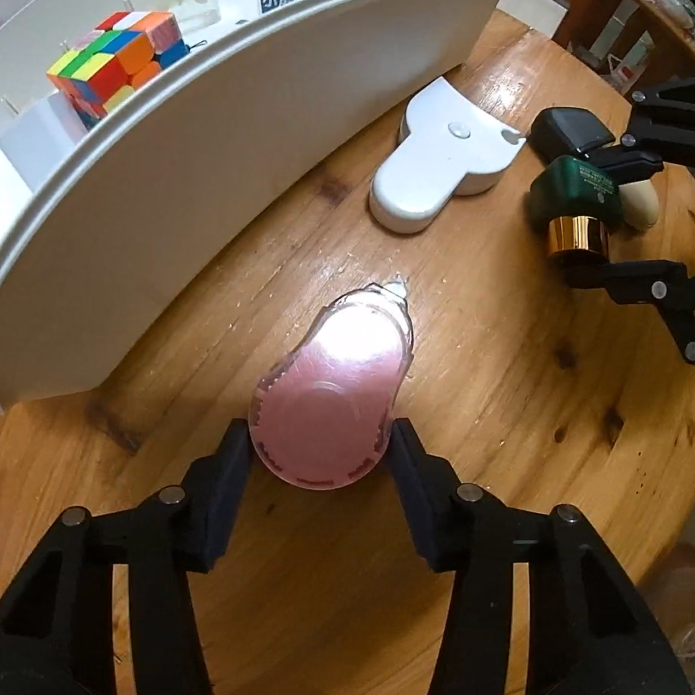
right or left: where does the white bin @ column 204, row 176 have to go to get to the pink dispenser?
Right.

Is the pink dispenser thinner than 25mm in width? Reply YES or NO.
NO.

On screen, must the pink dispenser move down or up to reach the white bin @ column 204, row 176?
Up.

